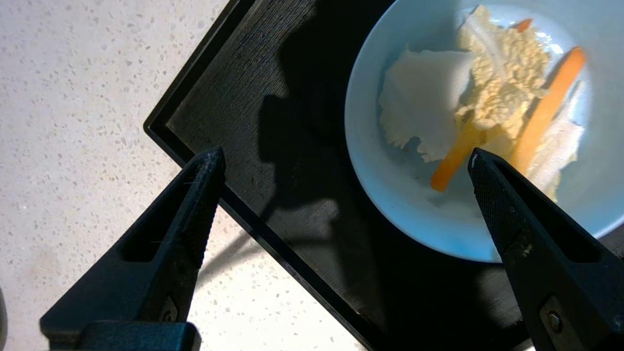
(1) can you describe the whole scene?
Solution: a black tray lies at an angle on a light speckled countertop, with a pale blue bowl of leafy pieces and orange sticks on it. two black gripper fingers reach in from the bottom of the view, and dark shadows fall across the tray and counter.
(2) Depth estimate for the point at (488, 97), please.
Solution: about 15.8 cm
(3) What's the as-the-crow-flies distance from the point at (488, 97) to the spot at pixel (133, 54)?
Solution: about 21.2 cm
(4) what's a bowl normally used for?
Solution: it's used for holding or serving food.
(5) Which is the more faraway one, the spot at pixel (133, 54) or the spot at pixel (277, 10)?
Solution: the spot at pixel (133, 54)
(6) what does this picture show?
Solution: a pale blue bowl with pieces of cabbage and orange vegetable sticks sits on a black tray on a speckled counter, with two dark gripper fingers in front.
